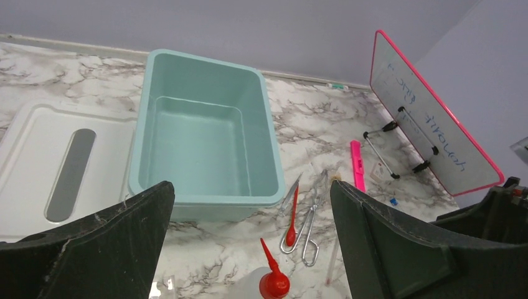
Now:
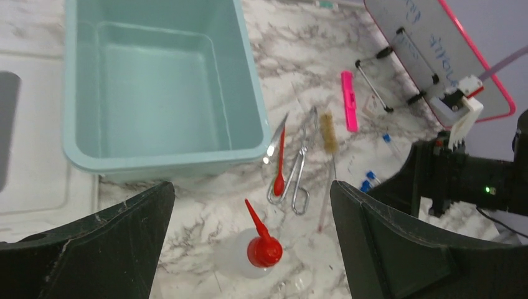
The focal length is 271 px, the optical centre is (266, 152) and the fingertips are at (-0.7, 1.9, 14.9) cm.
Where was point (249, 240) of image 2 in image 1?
[261, 276]
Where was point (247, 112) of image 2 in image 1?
[266, 168]
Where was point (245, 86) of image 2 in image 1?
[265, 148]
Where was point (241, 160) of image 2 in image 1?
[259, 205]
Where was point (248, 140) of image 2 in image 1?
[265, 190]
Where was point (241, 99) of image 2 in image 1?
[262, 158]
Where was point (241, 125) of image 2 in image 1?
[260, 179]
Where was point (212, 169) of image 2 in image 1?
[233, 215]
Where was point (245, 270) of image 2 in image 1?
out of view
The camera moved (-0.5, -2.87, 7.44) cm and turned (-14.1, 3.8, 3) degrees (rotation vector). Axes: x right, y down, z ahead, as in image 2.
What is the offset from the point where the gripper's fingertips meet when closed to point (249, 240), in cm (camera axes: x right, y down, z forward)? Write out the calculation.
In image 1: (261, 276)
Lens distortion: small
With the camera's turn undone = (261, 276) rotated by (14.1, -3.8, -3) degrees = (248, 203)
Parallax in y = 203 - 240 = -37 px
Pixels from centre = 203 - 152 = 51 px
Depth = (focal length * move down - pixels from centre * move ahead) / parallax = (271 * (-2.87) - 51 * 7.44) / (-37) = (-777.77 - 379.44) / (-37) = -1157.21 / (-37) = 31.3 cm
Right of the camera = (x - centre x) * depth / focal length = (249 - 266) * 31.3 / 271 = -2.0 cm
Down from the camera = (y - centre y) * depth / focal length = (240 - 152) * 31.3 / 271 = 10.2 cm
From the fingertips = (right, down, depth) - fingertips = (-2.0, 10.2, 31.3) - (-0.7, 1.9, 14.9) = (-1.3, 8.3, 16.4) cm
Between the fingers? no
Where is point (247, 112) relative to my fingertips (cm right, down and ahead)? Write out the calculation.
In image 1: (266, 168)
Lens distortion: small
With the camera's turn undone = (266, 168) rotated by (14.1, -3.8, -3) degrees = (247, 101)
Parallax in y = 101 - 112 = -11 px
Pixels from centre = 101 - 152 = -51 px
Depth = (focal length * move down - pixels from centre * move ahead) / parallax = (271 * (-2.87) - (-51) * 7.44) / (-11) = (-777.77 - (-379.44)) / (-11) = -398.33 / (-11) = 36.2 cm
Right of the camera = (x - centre x) * depth / focal length = (247 - 266) * 36.2 / 271 = -2.5 cm
Down from the camera = (y - centre y) * depth / focal length = (112 - 152) * 36.2 / 271 = -5.3 cm
From the fingertips = (right, down, depth) - fingertips = (-2.5, -5.3, 36.2) - (-0.7, 1.9, 14.9) = (-1.8, -7.2, 21.3) cm
Between the fingers? no
